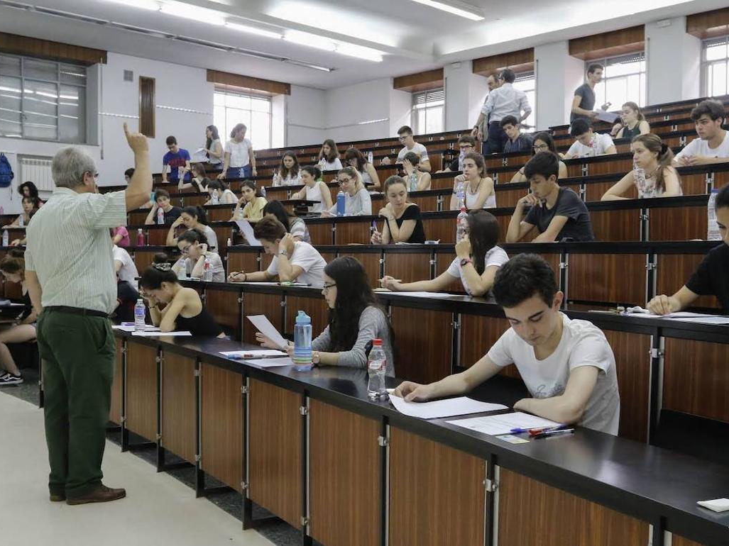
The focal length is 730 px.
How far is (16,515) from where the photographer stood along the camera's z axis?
3.27 m

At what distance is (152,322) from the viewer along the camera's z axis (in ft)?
15.4

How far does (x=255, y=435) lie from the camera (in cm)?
301

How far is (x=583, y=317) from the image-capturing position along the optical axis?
2.65 meters

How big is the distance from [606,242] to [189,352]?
2084mm

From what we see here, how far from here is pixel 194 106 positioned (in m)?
15.6

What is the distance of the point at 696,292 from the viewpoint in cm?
263

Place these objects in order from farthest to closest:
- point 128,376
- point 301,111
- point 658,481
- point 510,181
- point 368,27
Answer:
1. point 301,111
2. point 368,27
3. point 510,181
4. point 128,376
5. point 658,481

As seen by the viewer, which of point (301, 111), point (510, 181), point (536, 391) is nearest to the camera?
point (536, 391)

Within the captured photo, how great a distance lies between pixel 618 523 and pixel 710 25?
37.8 ft

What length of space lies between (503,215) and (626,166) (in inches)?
71.3

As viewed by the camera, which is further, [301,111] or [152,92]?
[301,111]

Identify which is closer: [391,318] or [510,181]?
[391,318]

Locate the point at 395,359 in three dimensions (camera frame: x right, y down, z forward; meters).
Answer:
(0.14, 0.40, 3.34)

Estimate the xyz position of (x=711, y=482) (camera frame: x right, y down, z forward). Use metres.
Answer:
(0.73, 0.44, 1.50)

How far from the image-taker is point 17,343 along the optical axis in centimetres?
664

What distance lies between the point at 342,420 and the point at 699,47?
1140 centimetres

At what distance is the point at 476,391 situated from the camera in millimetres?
2617

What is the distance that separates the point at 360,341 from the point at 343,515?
0.76 metres

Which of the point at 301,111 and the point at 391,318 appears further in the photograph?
the point at 301,111

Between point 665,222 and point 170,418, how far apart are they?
2.89 m

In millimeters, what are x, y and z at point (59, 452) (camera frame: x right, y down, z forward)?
(-1397, 825, 3377)

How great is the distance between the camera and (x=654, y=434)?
236cm
